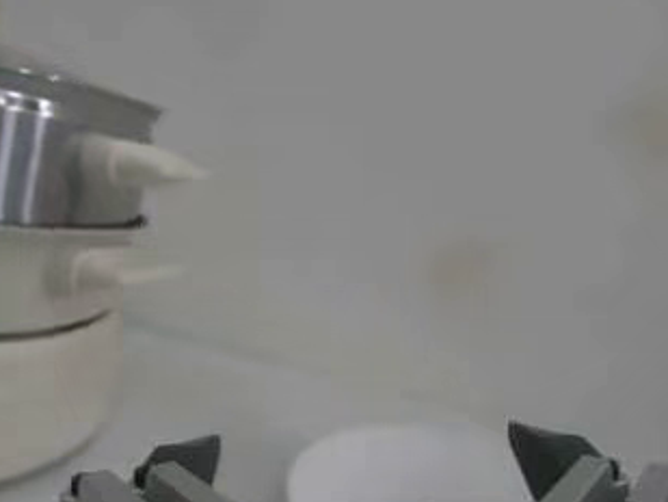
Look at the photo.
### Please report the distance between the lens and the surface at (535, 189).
about 70.8 cm

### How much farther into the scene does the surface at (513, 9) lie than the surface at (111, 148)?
about 31.8 cm

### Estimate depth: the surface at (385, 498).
about 46.8 cm

